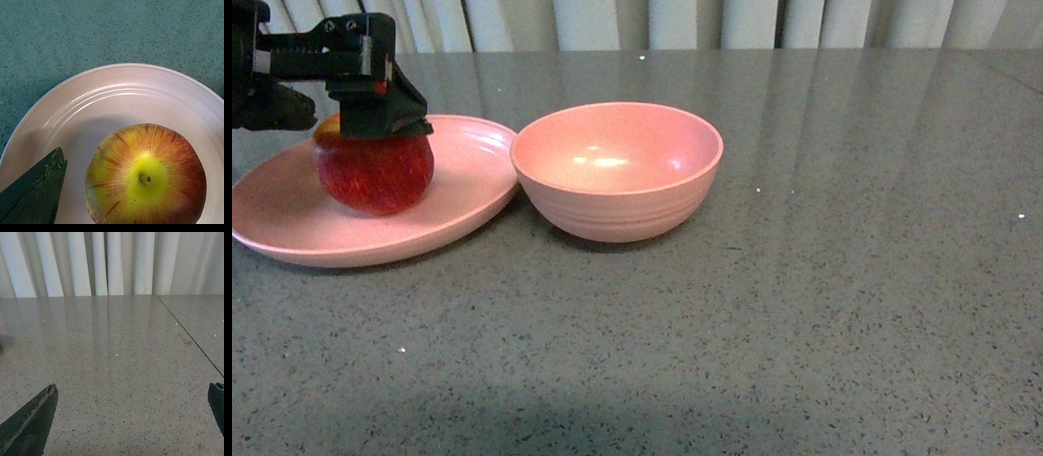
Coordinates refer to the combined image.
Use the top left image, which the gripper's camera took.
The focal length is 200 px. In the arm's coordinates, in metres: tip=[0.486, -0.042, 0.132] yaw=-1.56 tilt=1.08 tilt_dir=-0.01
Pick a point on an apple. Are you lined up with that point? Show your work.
Apple: at (145, 177)
Going straight down, the gripper lands at: (141, 153)
Gap right in the picture ≈ 0.003 m
Gap up in the picture ≈ -0.012 m
Picture right, in the arm's axes = (cos(yaw), sin(yaw)) = (cos(-1.56), sin(-1.56)) = (0.011, -1.000)
Picture up, in the arm's axes = (-sin(yaw), cos(yaw)) = (1.000, 0.011)
Move = gap right * picture right + gap up * picture up = 0.003 * (0.011, -1.000) + (-0.012) * (1.000, 0.011) = (-0.012, -0.003) m
Goal = tip + move = (0.486, -0.042) + (-0.012, -0.003) = (0.474, -0.045) m
Distance to move = sqrt((-0.012)^2 + (-0.003)^2) = 0.012 m
Lined up (within 0.02 m)? 0.012 < 0.02, so yes
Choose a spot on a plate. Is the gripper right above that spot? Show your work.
Plate: at (130, 94)
Going straight down, the gripper lands at: (141, 153)
Gap right in the picture ≈ 0.000 m
Gap up in the picture ≈ 0.079 m
Picture right, in the arm's axes = (cos(yaw), sin(yaw)) = (cos(-1.56), sin(-1.56)) = (0.011, -1.000)
Picture up, in the arm's axes = (-sin(yaw), cos(yaw)) = (1.000, 0.011)
Move = gap right * picture right + gap up * picture up = 0.000 * (0.011, -1.000) + 0.079 * (1.000, 0.011) = (0.079, 0.001) m
Goal = tip + move = (0.486, -0.042) + (0.079, 0.001) = (0.565, -0.041) m
Distance to move = sqrt(0.079^2 + 0.001^2) = 0.079 m
Lined up (within 0.02 m)? 0.079 >= 0.02, so no
